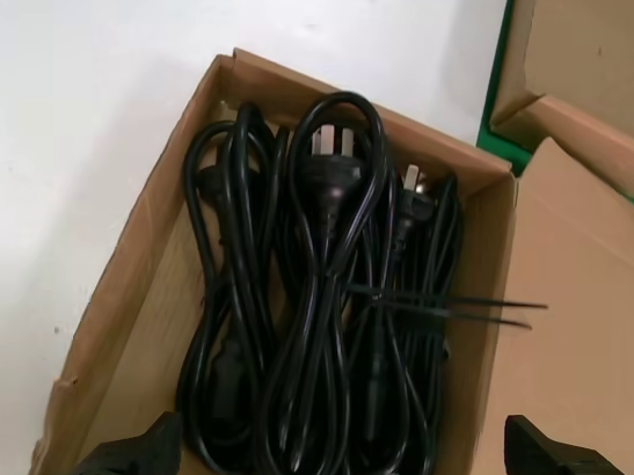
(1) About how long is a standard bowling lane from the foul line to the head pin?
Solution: It is about 60 feet, or roughly 18.3 metres, long.
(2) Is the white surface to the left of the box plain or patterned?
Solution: Mostly plain
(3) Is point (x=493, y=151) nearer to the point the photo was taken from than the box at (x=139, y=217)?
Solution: no
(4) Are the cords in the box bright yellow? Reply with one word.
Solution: No
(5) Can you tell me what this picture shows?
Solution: Several bundled black power cords with plugs lie in an open cardboard box on a white surface, with more cardboard to the right.
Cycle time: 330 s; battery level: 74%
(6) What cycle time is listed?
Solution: The listed cycle time is 330 s.
